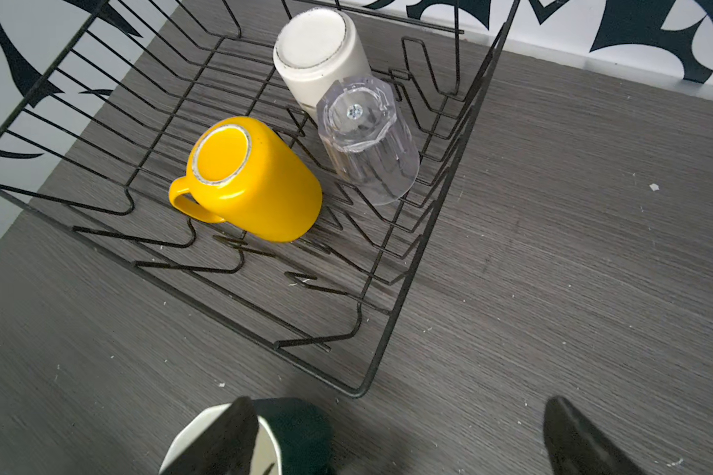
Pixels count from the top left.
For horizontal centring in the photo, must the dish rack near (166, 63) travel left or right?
Right
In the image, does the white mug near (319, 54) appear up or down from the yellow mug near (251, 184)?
Up
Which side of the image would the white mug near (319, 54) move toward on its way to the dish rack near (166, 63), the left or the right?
Left
